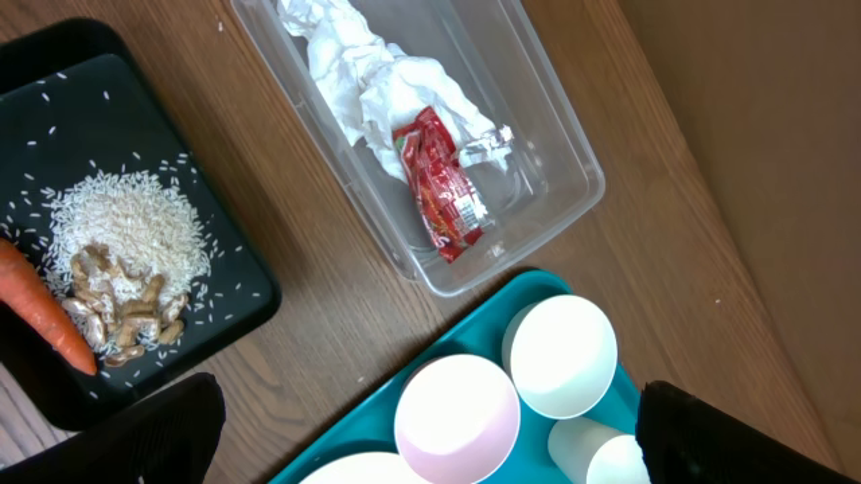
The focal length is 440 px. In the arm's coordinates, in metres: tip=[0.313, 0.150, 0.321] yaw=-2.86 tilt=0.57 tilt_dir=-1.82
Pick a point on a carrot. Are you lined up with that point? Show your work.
Carrot: pixel (24, 295)
Spot straight below the gripper: (320, 287)
Offset right in the picture: about -0.217 m
Offset up in the picture: about -0.003 m
Picture right, in the arm's axes = (cos(yaw), sin(yaw)) = (cos(-2.86), sin(-2.86)) = (-0.961, -0.278)
Picture up, in the arm's axes = (-sin(yaw), cos(yaw)) = (0.278, -0.961)
Move = offset right * picture right + offset up * picture up = -0.217 * (-0.961, -0.278) + (-0.003) * (0.278, -0.961) = (0.208, 0.063) m
Goal = tip + move = (0.313, 0.150) + (0.208, 0.063) = (0.521, 0.213) m
Distance to move = sqrt(0.208^2 + 0.063^2) = 0.217 m
Lined up (within 0.02 m)? 0.217 >= 0.02, so no
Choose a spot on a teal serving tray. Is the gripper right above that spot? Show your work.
Teal serving tray: pixel (363, 432)
Spot straight below the gripper: (320, 287)
Offset right in the picture: about 0.043 m
Offset up in the picture: about -0.137 m
Picture right, in the arm's axes = (cos(yaw), sin(yaw)) = (cos(-2.86), sin(-2.86)) = (-0.961, -0.278)
Picture up, in the arm's axes = (-sin(yaw), cos(yaw)) = (0.278, -0.961)
Move = offset right * picture right + offset up * picture up = 0.043 * (-0.961, -0.278) + (-0.137) * (0.278, -0.961) = (-0.079, 0.120) m
Goal = tip + move = (0.313, 0.150) + (-0.079, 0.120) = (0.234, 0.270) m
Distance to move = sqrt((-0.079)^2 + 0.120^2) = 0.144 m
Lined up (within 0.02 m)? 0.144 >= 0.02, so no
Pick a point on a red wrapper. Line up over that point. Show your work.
Red wrapper: pixel (450, 203)
Spot straight below the gripper: (320, 287)
Offset right in the picture: about 0.115 m
Offset up in the picture: about 0.080 m
Picture right, in the arm's axes = (cos(yaw), sin(yaw)) = (cos(-2.86), sin(-2.86)) = (-0.961, -0.278)
Picture up, in the arm's axes = (-sin(yaw), cos(yaw)) = (0.278, -0.961)
Move = offset right * picture right + offset up * picture up = 0.115 * (-0.961, -0.278) + 0.080 * (0.278, -0.961) = (-0.088, -0.109) m
Goal = tip + move = (0.313, 0.150) + (-0.088, -0.109) = (0.225, 0.041) m
Distance to move = sqrt((-0.088)^2 + (-0.109)^2) = 0.140 m
Lined up already (within 0.02 m)? 0.140 >= 0.02, so no
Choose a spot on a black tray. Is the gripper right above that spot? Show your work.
Black tray: pixel (112, 125)
Spot straight below the gripper: (320, 287)
Offset right in the picture: about -0.170 m
Offset up in the picture: about 0.135 m
Picture right, in the arm's axes = (cos(yaw), sin(yaw)) = (cos(-2.86), sin(-2.86)) = (-0.961, -0.278)
Picture up, in the arm's axes = (-sin(yaw), cos(yaw)) = (0.278, -0.961)
Move = offset right * picture right + offset up * picture up = -0.170 * (-0.961, -0.278) + 0.135 * (0.278, -0.961) = (0.201, -0.082) m
Goal = tip + move = (0.313, 0.150) + (0.201, -0.082) = (0.514, 0.068) m
Distance to move = sqrt(0.201^2 + (-0.082)^2) = 0.217 m
Lined up (within 0.02 m)? 0.217 >= 0.02, so no
